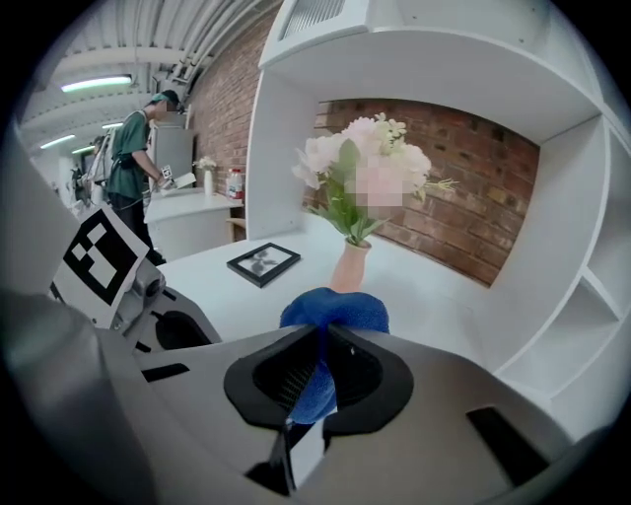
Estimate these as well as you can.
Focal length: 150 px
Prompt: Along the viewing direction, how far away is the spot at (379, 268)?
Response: 44.3 cm

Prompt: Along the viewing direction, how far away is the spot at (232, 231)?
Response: 85.4 cm

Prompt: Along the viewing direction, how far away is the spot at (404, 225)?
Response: 45.4 cm

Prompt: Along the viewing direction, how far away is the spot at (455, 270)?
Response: 38.8 cm

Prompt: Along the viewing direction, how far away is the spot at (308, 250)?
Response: 46.7 cm

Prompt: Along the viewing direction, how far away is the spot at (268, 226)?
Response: 49.5 cm

